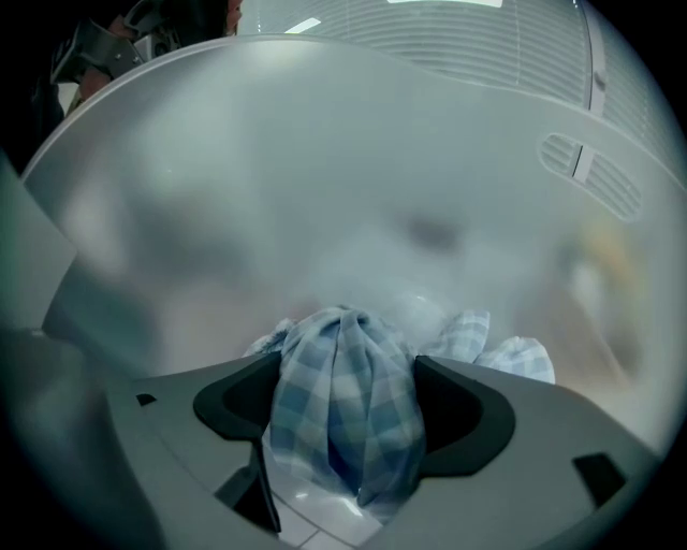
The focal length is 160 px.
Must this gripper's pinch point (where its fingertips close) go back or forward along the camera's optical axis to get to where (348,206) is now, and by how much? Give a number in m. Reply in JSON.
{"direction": "forward", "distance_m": 0.148}

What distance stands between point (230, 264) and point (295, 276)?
0.111 meters

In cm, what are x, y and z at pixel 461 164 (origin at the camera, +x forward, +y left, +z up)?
(21.1, -20.0, 18.8)

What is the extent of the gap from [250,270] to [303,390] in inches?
9.25

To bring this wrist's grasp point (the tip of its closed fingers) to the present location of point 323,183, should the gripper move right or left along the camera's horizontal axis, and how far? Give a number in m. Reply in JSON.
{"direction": "left", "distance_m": 0.026}

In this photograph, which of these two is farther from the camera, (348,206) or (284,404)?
(348,206)

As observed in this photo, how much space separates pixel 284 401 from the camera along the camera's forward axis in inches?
2.41

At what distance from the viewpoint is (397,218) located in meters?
0.264

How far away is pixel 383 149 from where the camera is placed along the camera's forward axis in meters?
0.215

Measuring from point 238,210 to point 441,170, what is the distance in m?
0.340

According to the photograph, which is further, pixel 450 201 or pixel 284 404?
pixel 450 201

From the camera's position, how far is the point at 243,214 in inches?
8.88

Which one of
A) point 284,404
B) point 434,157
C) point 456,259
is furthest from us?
point 456,259

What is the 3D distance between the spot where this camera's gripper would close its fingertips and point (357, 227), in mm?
213

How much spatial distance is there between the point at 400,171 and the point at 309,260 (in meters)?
0.212

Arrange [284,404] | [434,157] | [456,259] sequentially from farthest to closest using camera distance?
[456,259], [434,157], [284,404]

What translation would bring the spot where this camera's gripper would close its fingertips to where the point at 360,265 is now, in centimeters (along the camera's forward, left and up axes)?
(18.5, -3.5, 6.8)

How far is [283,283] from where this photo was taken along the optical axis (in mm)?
265

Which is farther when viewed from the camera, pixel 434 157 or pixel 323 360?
pixel 434 157

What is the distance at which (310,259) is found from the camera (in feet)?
0.892

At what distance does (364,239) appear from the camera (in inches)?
10.96

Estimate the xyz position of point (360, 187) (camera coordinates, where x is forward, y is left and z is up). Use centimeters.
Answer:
(24.2, -2.5, 14.0)

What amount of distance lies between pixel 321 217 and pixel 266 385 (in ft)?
0.793

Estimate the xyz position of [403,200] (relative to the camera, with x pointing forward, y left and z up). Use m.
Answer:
(0.250, -0.098, 0.124)

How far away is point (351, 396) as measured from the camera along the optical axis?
65 mm

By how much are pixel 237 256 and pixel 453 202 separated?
0.379 meters

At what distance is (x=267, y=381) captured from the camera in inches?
2.50
